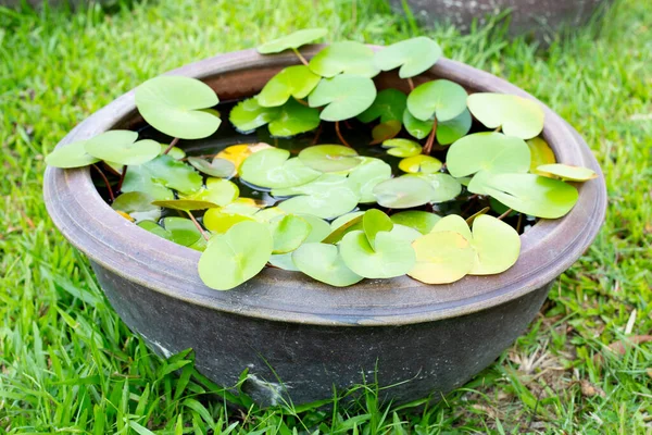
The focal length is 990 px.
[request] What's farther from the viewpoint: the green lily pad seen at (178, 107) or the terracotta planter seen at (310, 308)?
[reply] green lily pad
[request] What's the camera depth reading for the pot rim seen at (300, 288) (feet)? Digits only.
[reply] 3.2
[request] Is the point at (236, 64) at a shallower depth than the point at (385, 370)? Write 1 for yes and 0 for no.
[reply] 0
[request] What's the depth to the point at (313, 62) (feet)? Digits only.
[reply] 4.4
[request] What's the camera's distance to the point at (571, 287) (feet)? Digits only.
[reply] 4.5
